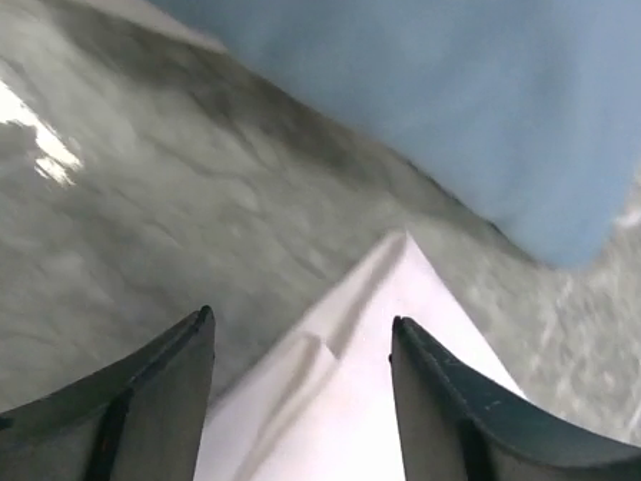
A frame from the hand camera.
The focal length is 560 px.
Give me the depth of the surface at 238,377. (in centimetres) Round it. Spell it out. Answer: twenty-one centimetres
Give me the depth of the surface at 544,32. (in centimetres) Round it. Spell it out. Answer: fifteen centimetres
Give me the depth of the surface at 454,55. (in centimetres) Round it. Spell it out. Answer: fifteen centimetres
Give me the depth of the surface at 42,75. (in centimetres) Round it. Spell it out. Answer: seventeen centimetres
